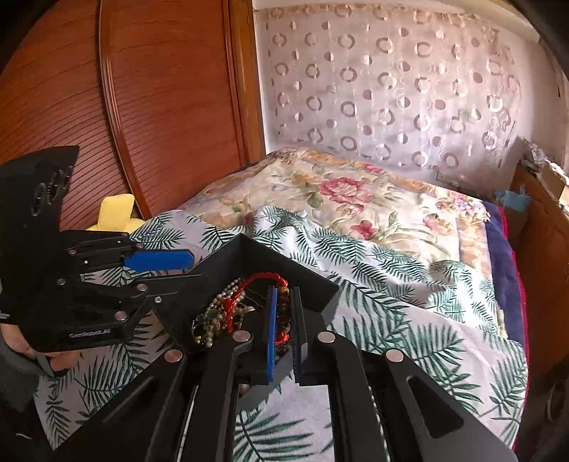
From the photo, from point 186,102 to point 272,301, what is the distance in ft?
3.505

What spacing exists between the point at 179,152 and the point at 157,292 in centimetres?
97.4

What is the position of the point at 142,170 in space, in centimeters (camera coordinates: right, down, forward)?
(-59.5, -29.3, 75.3)

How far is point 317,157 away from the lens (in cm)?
124.2

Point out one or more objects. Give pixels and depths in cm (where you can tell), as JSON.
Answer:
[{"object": "red cord", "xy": [281, 313]}, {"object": "box", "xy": [313, 284], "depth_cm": 19.0}, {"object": "floral quilt", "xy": [356, 192], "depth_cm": 96.3}, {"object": "wooden headboard", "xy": [160, 107], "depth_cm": 70.4}, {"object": "yellow plush toy", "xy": [114, 213], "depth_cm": 49.3}]

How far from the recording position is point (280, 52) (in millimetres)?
1470

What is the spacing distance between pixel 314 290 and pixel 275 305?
0.096m

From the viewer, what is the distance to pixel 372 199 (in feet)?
2.997

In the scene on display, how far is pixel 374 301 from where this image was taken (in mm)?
221

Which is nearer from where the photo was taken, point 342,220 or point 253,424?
point 253,424

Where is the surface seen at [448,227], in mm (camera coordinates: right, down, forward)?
(693, -53, 727)

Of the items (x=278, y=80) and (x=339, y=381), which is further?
(x=278, y=80)

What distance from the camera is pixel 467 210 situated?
0.801 m

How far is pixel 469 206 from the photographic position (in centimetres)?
82.2

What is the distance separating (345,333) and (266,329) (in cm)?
14.4

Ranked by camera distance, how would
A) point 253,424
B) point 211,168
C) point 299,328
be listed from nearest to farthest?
point 299,328, point 253,424, point 211,168

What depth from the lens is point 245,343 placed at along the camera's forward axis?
2.94 inches

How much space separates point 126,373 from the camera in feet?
0.534
